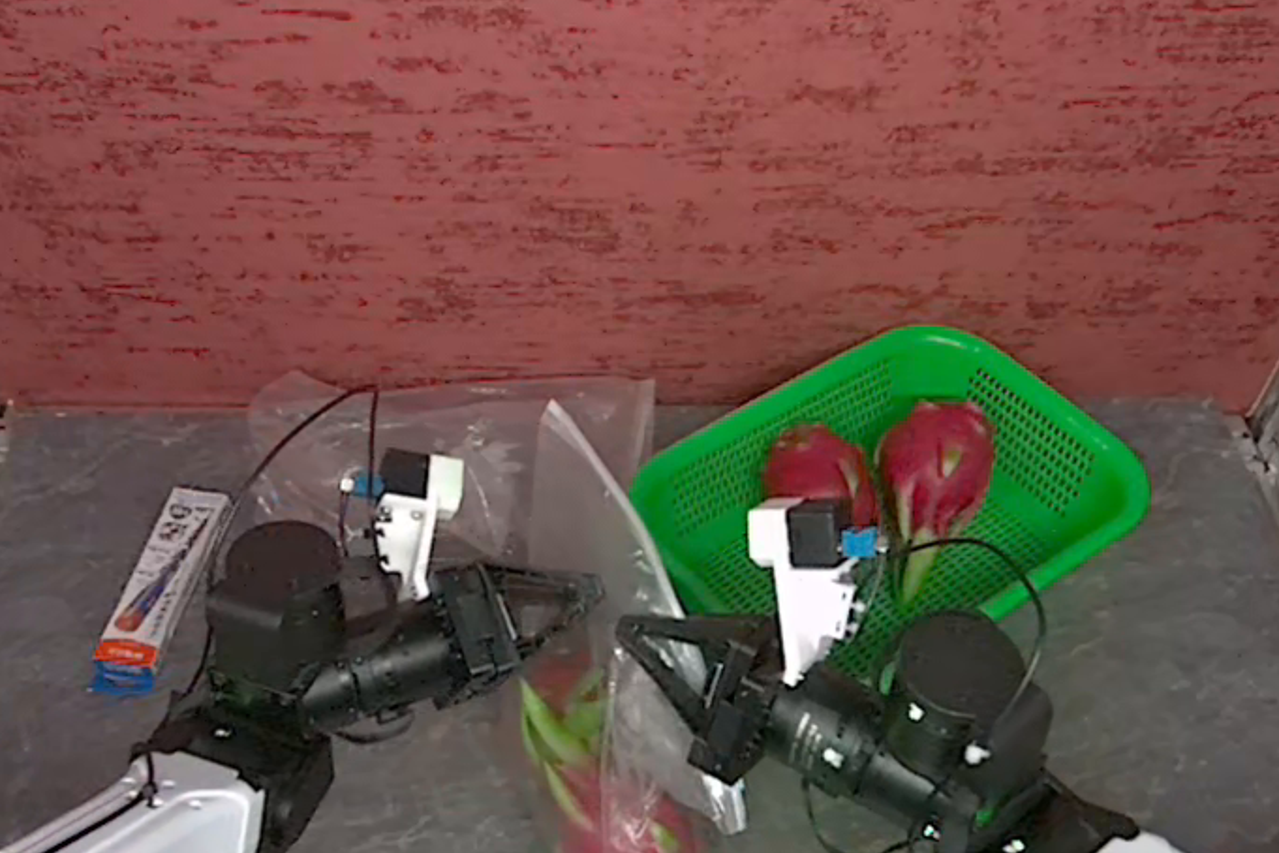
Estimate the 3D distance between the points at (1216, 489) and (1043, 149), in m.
0.37
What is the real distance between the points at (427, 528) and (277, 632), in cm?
14.3
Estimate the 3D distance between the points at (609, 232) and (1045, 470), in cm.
41.6
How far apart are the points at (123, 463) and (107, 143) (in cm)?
29.1
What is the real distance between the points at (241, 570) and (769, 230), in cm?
60.4
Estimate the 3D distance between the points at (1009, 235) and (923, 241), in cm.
7.0
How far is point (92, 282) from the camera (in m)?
1.16
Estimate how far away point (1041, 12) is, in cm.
95.9
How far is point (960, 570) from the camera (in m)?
1.12
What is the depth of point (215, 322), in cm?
119.4
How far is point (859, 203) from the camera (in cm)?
108.5
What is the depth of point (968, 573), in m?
1.12
